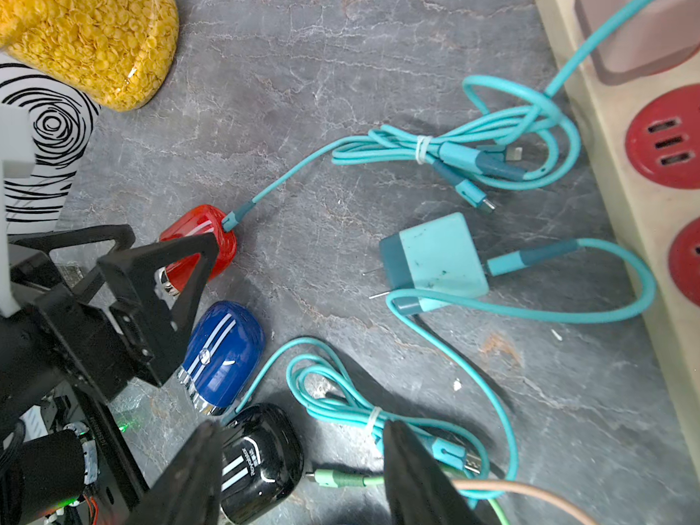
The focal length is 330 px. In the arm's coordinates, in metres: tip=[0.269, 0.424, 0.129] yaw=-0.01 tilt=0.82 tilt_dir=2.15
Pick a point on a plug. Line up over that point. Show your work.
Plug: pixel (429, 255)
Where the gripper would land: (407, 376)
Error right in the picture: about 0.021 m
Error up in the picture: about 0.060 m
Picture right, in the arm's axes = (cos(yaw), sin(yaw)) = (cos(-0.01), sin(-0.01)) = (1.000, -0.010)
Picture up, in the arm's axes = (-sin(yaw), cos(yaw)) = (0.010, 1.000)
Move = error right * picture right + error up * picture up = 0.021 * (1.000, -0.010) + 0.060 * (0.010, 1.000) = (0.022, 0.060) m
Target = tip + move = (0.269, 0.424) + (0.022, 0.060) = (0.291, 0.484) m
Distance to move = sqrt(0.022^2 + 0.060^2) = 0.064 m
Already lined up (within 0.02 m)? 0.064 >= 0.02, so no
